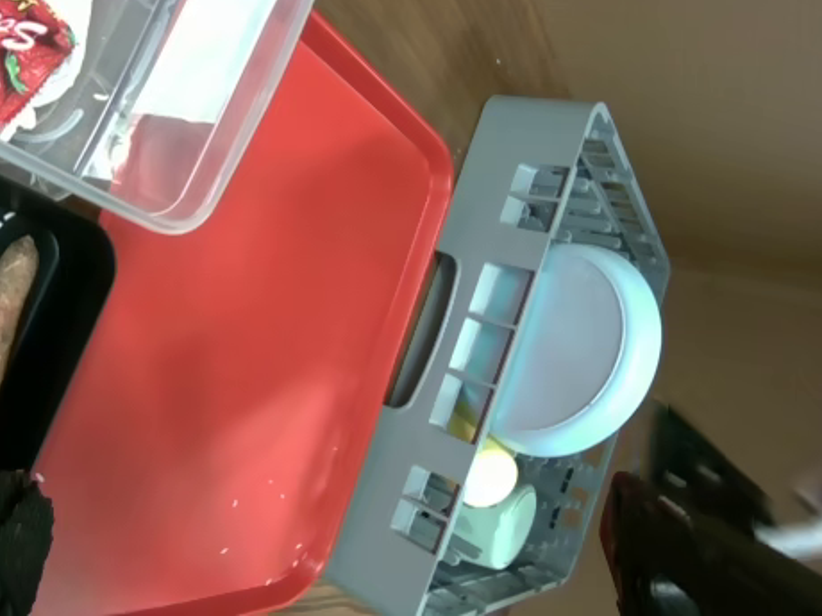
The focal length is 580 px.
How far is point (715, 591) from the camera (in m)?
0.07
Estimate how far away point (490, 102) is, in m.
0.54
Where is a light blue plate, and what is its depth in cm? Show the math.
Position in the image: (585, 347)
Endpoints: (552, 456), (619, 254)
Span in pixels = √((619 − 552)² + (456 − 254)²) = 213 px
Physical span ≈ 16.2 cm
Depth = focal length × physical span ÷ span in pixels = 580 × 16.2 ÷ 213 = 44.1 cm
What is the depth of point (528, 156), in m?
0.51
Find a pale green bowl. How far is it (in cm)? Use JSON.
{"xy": [504, 522], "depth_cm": 57.1}
